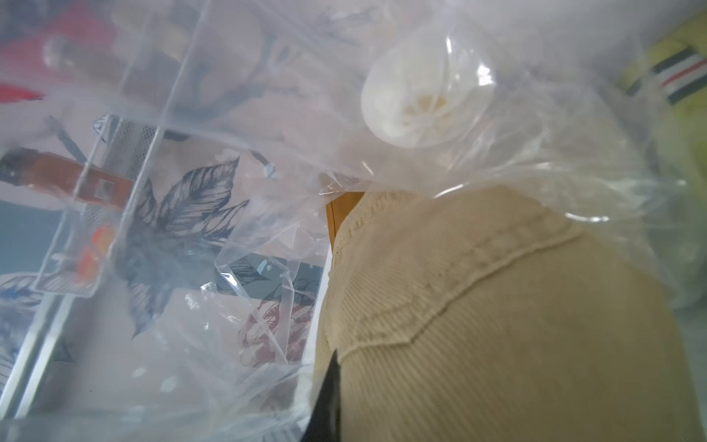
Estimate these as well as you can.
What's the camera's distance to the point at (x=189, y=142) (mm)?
Estimated at 459mm.
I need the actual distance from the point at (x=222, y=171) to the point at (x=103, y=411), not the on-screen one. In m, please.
roughly 0.407m
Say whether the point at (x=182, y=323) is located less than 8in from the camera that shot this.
no
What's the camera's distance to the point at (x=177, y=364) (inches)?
It's about 17.5in away.
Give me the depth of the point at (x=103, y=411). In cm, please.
Its depth is about 38.9cm.
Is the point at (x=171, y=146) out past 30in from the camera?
no
